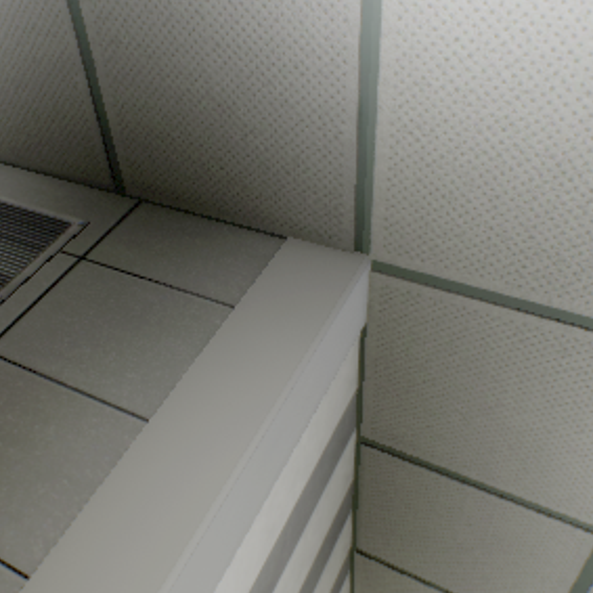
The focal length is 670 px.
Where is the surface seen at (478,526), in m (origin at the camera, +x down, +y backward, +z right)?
(0.98, -2.99, 0.76)

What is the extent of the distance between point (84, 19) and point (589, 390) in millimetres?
1995

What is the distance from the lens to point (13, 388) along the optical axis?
6.28 ft

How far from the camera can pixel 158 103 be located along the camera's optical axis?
220 centimetres

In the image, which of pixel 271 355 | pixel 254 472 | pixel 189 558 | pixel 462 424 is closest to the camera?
pixel 189 558

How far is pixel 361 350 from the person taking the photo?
2.59m

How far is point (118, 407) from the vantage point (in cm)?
186

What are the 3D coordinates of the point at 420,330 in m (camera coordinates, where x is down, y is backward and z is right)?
(0.11, -2.36, 0.41)

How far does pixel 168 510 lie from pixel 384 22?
132 centimetres

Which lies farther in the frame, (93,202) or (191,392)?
(93,202)

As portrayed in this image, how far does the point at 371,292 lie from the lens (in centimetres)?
234

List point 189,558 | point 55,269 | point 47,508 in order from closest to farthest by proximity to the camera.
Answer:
1. point 189,558
2. point 47,508
3. point 55,269

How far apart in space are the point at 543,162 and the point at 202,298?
3.52 ft

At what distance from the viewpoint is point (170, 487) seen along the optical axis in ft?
5.39

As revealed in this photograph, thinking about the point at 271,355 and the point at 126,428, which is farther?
the point at 271,355

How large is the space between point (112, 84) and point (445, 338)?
56.2 inches

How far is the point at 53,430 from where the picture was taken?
1.81 meters

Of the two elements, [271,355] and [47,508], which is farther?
[271,355]

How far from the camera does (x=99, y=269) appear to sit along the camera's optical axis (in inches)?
90.3

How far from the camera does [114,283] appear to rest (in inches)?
88.0

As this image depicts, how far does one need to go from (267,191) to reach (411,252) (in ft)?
1.69

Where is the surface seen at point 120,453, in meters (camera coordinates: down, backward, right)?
(0.42, -1.75, -0.47)

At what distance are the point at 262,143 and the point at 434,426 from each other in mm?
1295
